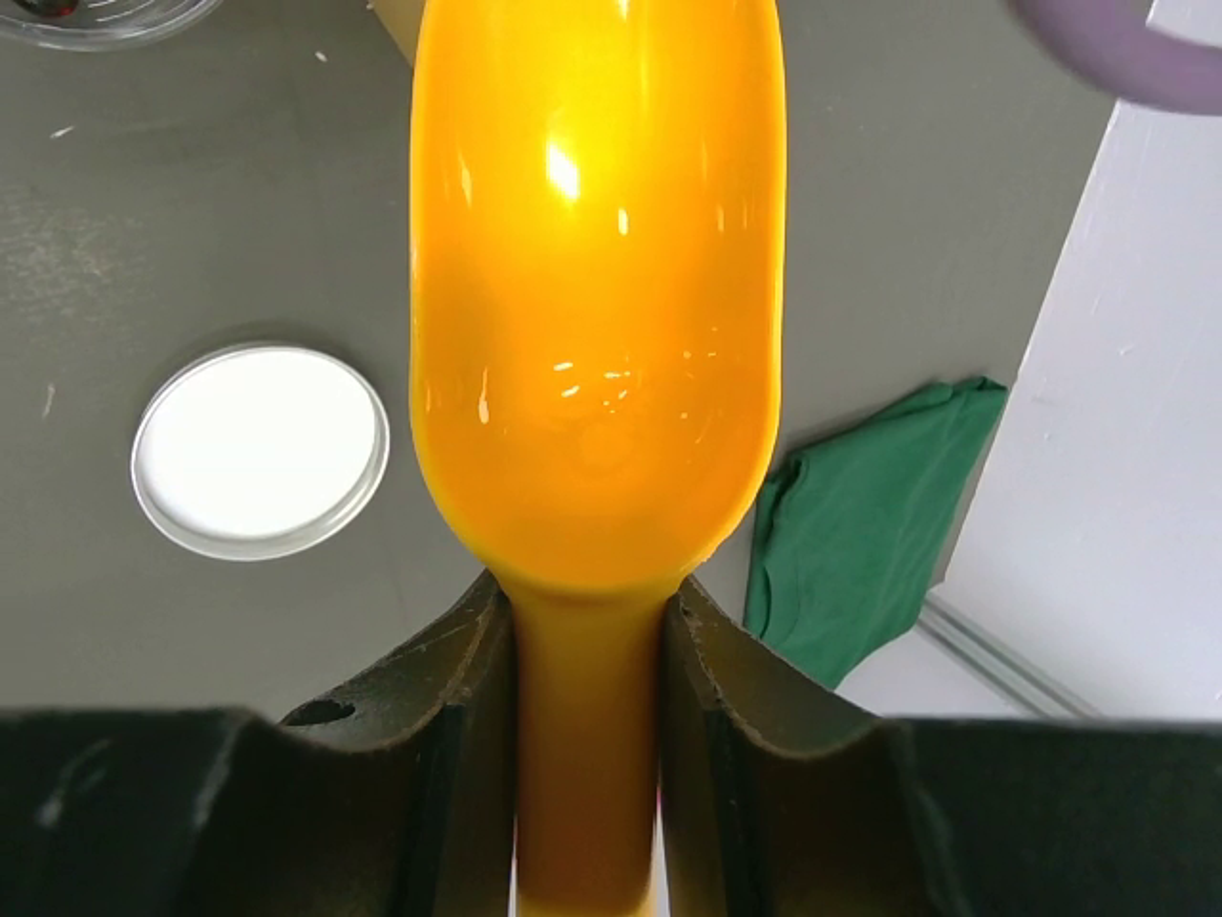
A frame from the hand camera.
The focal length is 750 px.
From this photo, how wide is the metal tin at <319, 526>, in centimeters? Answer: approx. 8.6 centimeters
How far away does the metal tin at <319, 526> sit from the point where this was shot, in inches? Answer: approx. 11.6 inches
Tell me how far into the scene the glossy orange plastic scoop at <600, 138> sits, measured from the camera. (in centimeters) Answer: approx. 9.7 centimeters
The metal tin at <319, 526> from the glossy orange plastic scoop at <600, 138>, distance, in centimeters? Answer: approx. 23.8 centimeters
